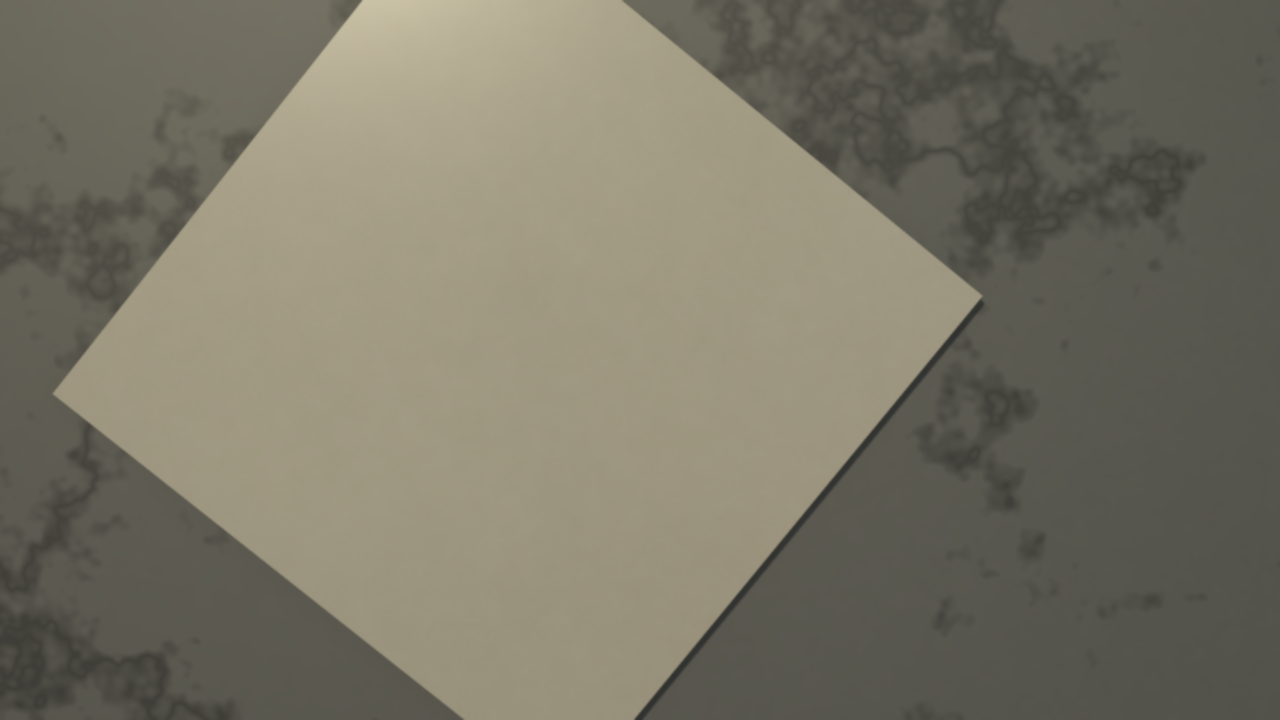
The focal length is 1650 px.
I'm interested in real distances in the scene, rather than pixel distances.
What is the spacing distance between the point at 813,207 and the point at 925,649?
3.03 inches

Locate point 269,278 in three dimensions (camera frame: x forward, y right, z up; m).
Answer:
(0.272, -0.061, 0.013)

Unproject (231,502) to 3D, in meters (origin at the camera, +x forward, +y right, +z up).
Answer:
(0.274, -0.068, -0.024)

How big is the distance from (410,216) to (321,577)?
62mm

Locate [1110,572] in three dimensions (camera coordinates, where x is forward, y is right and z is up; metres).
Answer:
(0.278, 0.079, -0.036)

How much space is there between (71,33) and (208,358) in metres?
0.058

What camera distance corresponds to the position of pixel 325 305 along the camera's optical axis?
0.892ft

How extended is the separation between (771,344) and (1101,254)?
57 mm

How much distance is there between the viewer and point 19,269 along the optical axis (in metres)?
0.275

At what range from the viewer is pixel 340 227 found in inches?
10.67

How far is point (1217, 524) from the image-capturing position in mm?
278

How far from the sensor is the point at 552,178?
27.0 cm

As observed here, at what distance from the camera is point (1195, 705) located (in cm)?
28.0

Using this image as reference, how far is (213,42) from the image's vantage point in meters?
0.272

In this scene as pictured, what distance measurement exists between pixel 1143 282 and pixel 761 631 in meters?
0.086

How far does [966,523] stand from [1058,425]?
2.2 centimetres

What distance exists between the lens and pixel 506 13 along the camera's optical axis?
10.57 inches

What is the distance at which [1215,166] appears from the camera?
274 millimetres
